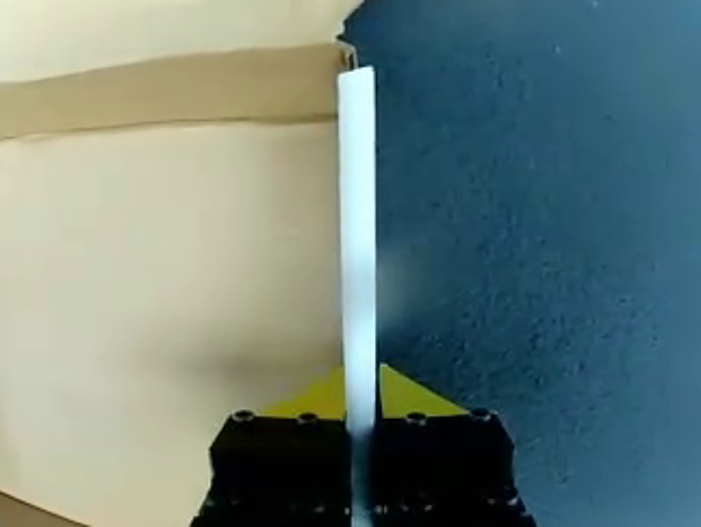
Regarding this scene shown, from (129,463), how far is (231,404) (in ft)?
0.137

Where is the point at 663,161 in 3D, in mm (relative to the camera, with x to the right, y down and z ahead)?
(89, -27, 105)

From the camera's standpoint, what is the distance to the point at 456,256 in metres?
0.111

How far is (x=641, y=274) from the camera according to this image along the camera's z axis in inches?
4.33

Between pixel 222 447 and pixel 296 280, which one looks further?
pixel 296 280

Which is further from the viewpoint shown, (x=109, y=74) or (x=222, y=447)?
(x=109, y=74)

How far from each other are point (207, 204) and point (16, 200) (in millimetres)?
63

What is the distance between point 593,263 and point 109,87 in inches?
5.39

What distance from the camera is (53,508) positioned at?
0.388ft

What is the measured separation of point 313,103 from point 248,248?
37 mm

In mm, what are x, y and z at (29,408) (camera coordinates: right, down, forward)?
(-102, 50, 115)

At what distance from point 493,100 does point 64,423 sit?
154 millimetres

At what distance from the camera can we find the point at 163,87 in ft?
0.329

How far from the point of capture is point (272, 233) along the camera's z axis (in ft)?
0.343

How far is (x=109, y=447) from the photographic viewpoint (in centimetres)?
11.4

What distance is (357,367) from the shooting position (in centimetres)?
7.5

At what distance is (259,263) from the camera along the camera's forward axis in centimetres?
10.5

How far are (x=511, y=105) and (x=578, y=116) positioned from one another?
0.019 m

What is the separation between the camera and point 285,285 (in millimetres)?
106

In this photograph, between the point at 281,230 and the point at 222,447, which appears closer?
the point at 222,447

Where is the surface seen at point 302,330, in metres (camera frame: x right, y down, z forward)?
(-0.011, 0.016, 0.107)
